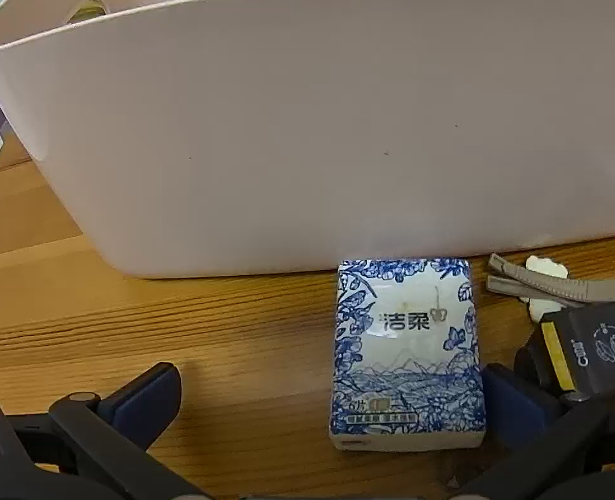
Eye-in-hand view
the camera and the spot at (445,151) less than 10 centimetres apart?
No.
For the log: distance between the spot at (406,406) and the spot at (400,448), in cm?
Approx. 1.7 centimetres.
I want to know how far the spot at (445,151) is from the spot at (136,344). (in cm)
Approx. 13.5 centimetres.
Report the depth value at the spot at (406,406). (in cm)
Approx. 12.9 centimetres.
How far from the camera would you say the spot at (339,427) is, in cm?
Approx. 13.1 centimetres.
Of the spot at (214,30) and the spot at (435,107), which has the smaller depth?
The spot at (214,30).
What's the camera-distance offset of the spot at (136,344) beyond the spot at (400,448), in cm?
Approx. 4.4 centimetres.
Find the real distance, not the image one, between the spot at (214,30) and the spot at (435,107). (in cm)
Approx. 5.9 centimetres.
